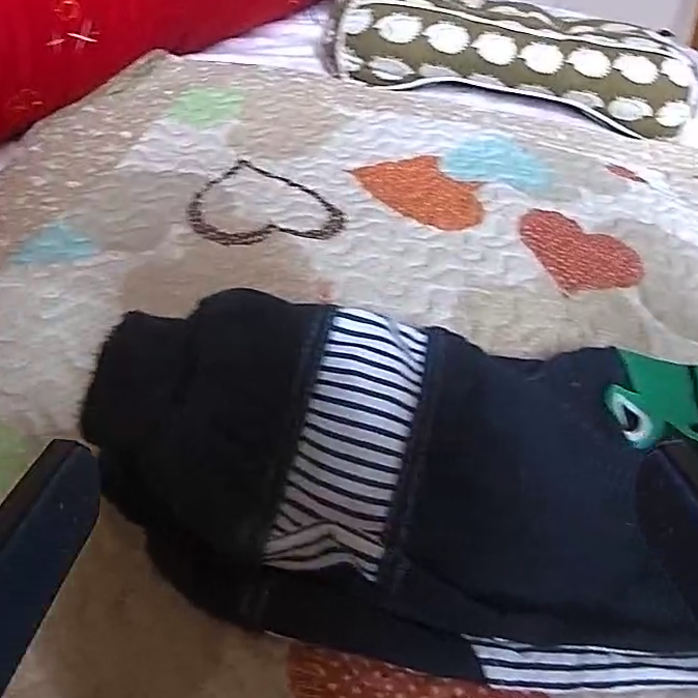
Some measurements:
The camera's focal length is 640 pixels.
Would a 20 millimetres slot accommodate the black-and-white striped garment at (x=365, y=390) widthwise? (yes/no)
No.

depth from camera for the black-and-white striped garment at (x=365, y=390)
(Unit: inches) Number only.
9.2

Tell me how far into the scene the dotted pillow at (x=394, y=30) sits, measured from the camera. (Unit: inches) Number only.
24.7

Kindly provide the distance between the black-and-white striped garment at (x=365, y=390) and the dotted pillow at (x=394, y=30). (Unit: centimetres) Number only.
48.5

